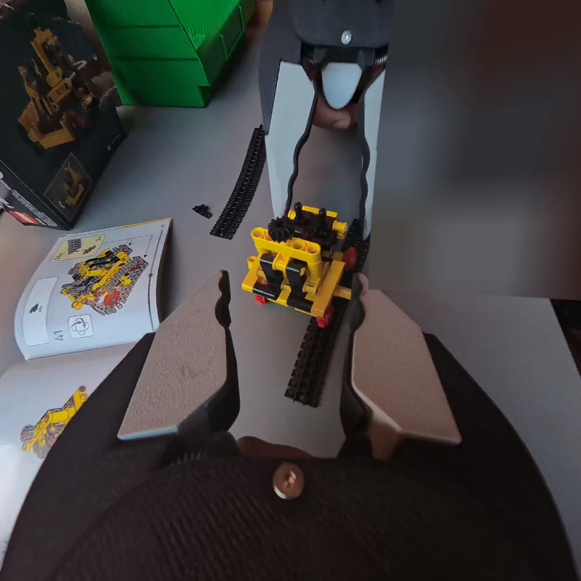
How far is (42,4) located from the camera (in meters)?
0.204

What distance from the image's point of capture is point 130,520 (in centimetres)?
4.4

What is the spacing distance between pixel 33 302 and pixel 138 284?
0.077 metres

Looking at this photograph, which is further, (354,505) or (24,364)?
(24,364)

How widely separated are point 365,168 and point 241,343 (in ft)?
0.484

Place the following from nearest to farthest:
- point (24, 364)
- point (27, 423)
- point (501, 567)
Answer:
point (501, 567) → point (27, 423) → point (24, 364)

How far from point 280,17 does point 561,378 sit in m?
0.274

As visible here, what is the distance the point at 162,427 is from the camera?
61mm

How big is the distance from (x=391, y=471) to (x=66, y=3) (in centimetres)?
41.0

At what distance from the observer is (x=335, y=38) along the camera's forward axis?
15.5cm

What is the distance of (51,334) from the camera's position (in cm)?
18.7

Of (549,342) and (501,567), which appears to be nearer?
(501,567)

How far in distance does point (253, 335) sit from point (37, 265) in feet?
0.688

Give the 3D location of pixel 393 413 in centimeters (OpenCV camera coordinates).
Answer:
(2.6, 3.1, 6.5)

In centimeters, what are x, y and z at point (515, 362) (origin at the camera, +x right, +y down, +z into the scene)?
(14.3, 4.7, 16.5)

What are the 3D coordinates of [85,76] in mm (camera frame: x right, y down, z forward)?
(-188, -195, 246)

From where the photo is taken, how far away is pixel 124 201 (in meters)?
0.264

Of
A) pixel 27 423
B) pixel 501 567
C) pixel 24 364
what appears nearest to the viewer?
pixel 501 567

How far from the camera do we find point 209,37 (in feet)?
0.982

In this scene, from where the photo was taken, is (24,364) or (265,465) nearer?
(265,465)

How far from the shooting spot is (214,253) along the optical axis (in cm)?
22.5

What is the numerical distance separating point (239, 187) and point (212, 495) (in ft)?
0.825

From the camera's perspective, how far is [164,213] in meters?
0.252
